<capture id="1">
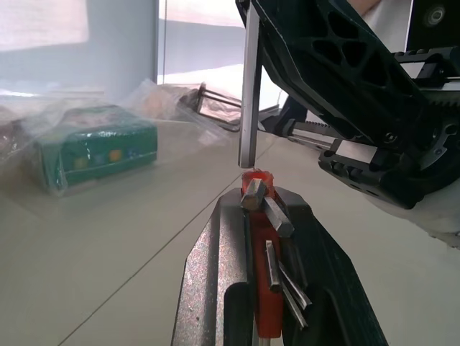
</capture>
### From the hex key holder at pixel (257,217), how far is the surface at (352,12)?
6.1cm

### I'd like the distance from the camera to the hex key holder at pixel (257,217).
7.7cm

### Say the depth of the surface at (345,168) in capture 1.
10.8cm

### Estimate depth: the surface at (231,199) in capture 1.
8.5cm

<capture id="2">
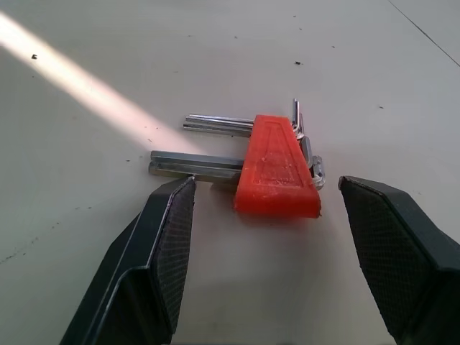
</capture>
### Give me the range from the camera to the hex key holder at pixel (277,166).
9.9cm

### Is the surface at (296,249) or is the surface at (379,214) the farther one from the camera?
the surface at (296,249)

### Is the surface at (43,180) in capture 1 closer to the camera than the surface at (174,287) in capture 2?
no

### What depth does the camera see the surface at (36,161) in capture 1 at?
36.9cm

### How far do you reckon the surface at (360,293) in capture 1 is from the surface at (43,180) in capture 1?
41.9cm

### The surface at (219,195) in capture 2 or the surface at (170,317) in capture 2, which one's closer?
the surface at (170,317) in capture 2

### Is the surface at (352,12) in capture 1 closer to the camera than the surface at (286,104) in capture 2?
yes

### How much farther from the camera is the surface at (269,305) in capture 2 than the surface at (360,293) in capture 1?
2.5cm

